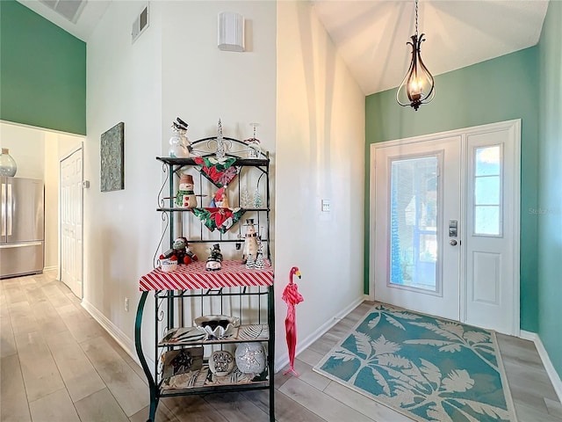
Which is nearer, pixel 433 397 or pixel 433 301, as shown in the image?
pixel 433 397

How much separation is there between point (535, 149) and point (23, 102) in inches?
207

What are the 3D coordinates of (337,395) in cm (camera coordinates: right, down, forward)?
(39, 126, 162)

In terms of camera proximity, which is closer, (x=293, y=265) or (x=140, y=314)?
(x=140, y=314)

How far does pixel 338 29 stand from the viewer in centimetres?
243

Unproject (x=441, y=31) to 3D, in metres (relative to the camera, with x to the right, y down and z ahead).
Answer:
(1.58, -1.77, 2.33)

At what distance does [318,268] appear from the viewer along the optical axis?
233 centimetres

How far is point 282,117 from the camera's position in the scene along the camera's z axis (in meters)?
1.87

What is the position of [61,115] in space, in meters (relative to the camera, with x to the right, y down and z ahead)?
(-2.60, -1.13, 2.79)

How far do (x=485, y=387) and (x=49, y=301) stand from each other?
15.8ft

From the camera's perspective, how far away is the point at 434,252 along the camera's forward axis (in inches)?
111

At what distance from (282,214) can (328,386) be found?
50.7 inches

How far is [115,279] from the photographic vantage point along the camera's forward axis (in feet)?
7.69

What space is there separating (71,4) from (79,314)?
135 inches

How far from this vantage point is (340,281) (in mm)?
2738

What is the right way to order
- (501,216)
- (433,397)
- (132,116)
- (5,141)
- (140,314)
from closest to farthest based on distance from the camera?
(140,314) → (433,397) → (132,116) → (501,216) → (5,141)

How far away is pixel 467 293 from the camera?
2.62 m

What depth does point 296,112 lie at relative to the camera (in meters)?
2.03

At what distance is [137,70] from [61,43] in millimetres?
1826

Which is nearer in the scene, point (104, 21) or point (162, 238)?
point (162, 238)

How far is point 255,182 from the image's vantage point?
1.80 meters

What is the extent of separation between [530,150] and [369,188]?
1.57m

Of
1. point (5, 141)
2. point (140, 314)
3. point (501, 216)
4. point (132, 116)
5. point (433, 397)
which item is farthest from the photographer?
point (5, 141)
